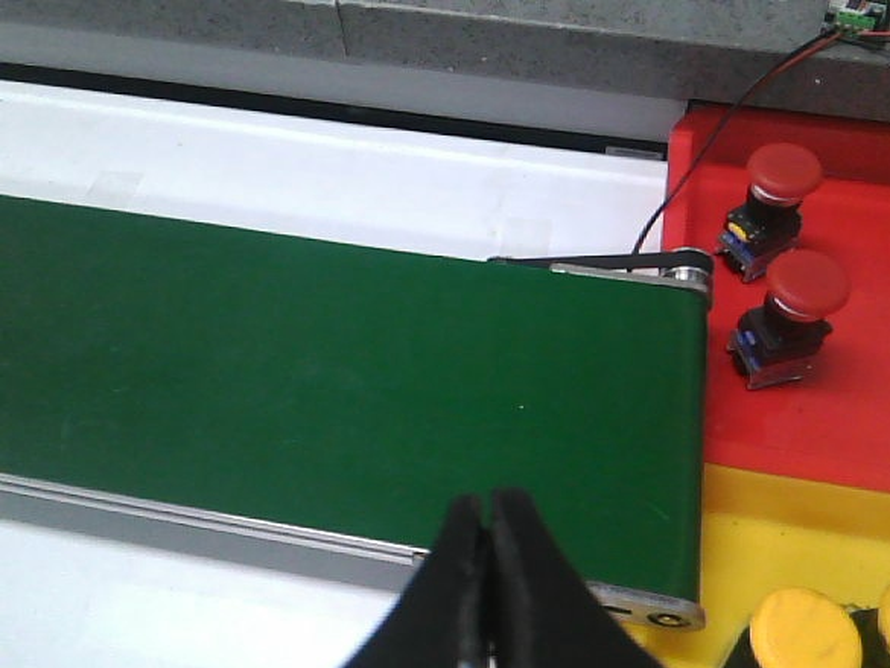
The side-to-side move that centers the gripper on the small red-capped push button at (785,171) is 15.5 cm right.
Aligning the TCP with the red plastic tray at (880,419) requires a shift to the right.
Relative to the jaws, the side-to-side position of the yellow tray at (776,531) is 13.8 cm right.
